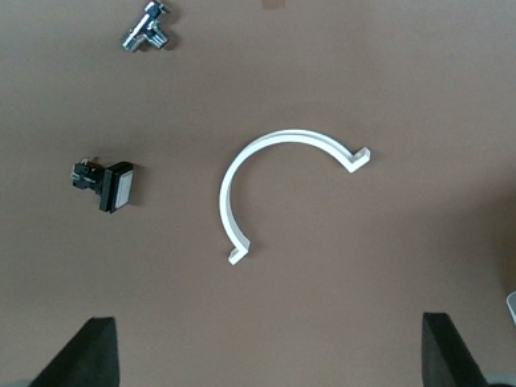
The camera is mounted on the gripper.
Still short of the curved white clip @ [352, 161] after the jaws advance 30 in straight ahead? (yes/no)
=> No
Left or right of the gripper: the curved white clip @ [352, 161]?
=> Right
